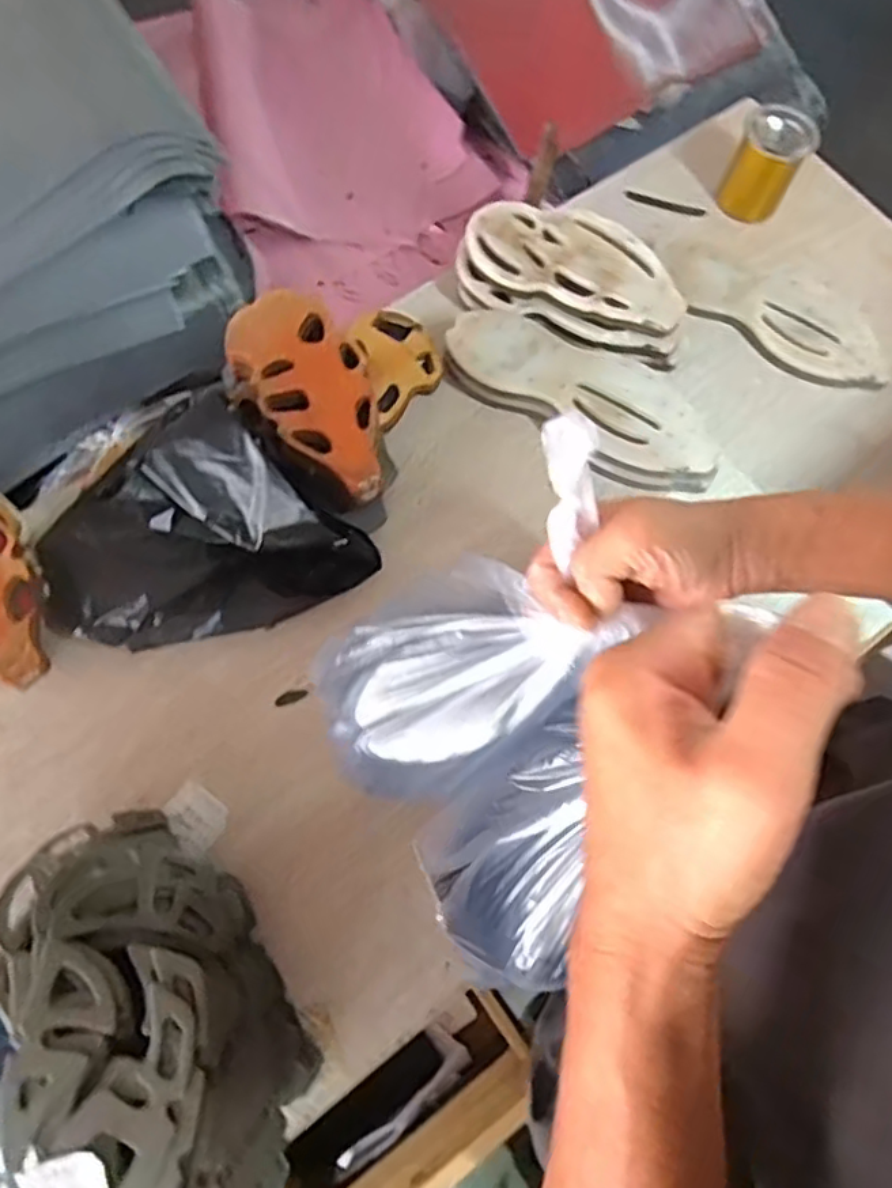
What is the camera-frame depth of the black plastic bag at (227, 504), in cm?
64.4
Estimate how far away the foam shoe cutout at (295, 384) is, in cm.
67.3
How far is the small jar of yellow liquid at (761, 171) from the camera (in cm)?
85.9
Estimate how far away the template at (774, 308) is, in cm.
82.8
